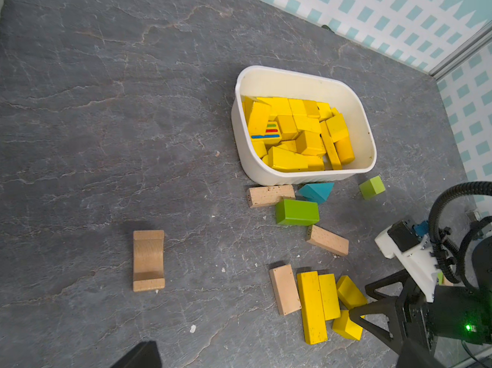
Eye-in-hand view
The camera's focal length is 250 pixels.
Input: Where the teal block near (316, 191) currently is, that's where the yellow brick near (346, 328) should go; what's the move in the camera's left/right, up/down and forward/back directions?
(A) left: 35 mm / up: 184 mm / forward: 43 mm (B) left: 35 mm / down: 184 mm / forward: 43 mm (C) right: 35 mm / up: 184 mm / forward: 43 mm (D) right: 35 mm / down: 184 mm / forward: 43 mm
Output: (A)
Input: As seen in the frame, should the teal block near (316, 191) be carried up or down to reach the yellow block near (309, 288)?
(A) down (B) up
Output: (A)
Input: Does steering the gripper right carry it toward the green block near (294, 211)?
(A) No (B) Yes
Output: (B)
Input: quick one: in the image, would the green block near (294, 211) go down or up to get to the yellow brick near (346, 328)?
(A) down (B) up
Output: (A)
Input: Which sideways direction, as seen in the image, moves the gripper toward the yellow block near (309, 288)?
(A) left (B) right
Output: (B)
